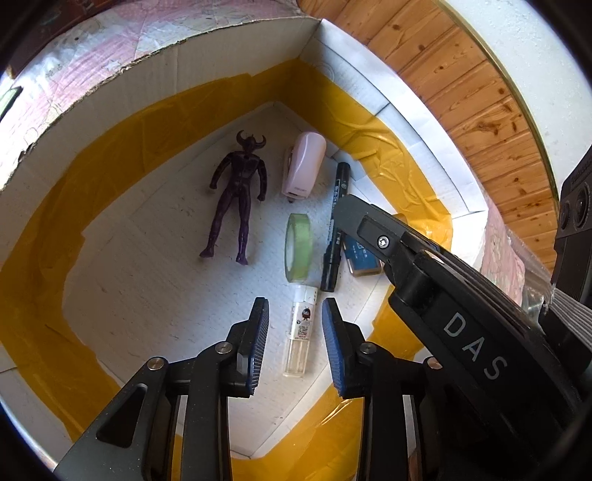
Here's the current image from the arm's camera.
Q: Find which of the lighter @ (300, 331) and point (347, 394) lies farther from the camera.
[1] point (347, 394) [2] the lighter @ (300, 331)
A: 2
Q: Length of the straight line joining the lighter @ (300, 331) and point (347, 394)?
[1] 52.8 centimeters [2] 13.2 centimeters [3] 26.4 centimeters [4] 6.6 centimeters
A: 2
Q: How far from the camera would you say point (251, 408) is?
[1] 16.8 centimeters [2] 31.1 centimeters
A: 1
